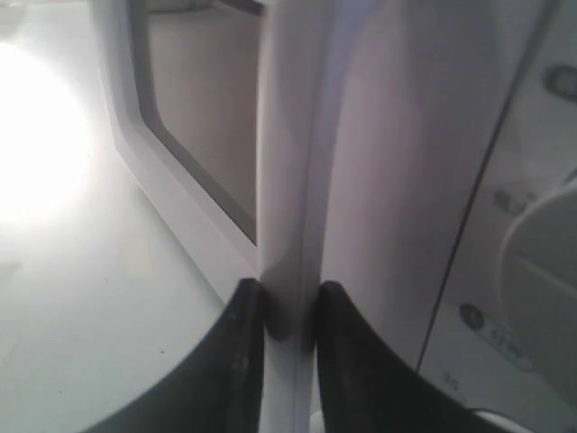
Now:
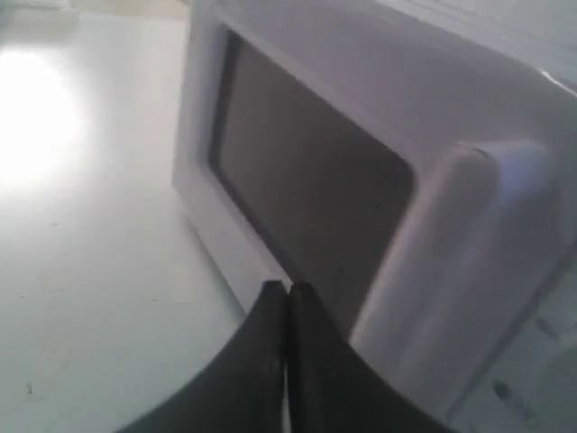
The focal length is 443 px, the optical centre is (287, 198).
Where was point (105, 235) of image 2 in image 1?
[56, 217]
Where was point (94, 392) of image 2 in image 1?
[24, 394]
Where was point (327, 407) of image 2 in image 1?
on the gripper
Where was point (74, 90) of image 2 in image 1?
[41, 72]
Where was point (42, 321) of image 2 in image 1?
out of view
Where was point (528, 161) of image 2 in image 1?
out of view
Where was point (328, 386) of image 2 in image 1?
on the gripper
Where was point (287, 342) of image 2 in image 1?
on the gripper
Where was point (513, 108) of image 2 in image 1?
out of view
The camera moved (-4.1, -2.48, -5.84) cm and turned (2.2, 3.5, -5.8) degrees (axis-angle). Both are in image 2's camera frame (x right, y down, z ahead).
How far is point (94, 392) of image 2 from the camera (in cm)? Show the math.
Same point in image 1: (24, 394)
Lens distortion: small
With the camera's turn undone = (24, 394) rotated by (-2.2, -3.5, 5.8) degrees = (-40, 392)
Parallax in x = -40 - 94 = -134 px
Pixels from centre = -40 - 287 = -327 px
Depth = (focal length * move right - pixels from centre * move ahead) / parallax = (443 * (-4.1) - (-327) * (-5.84)) / (-134) = (-1816.3 - 1909.68) / (-134) = -3725.98 / (-134) = 27.8 cm
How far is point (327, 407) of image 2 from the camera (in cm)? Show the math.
Same point in image 1: it moves with the camera, so can't triangulate
Depth by eye: about 6.5 cm
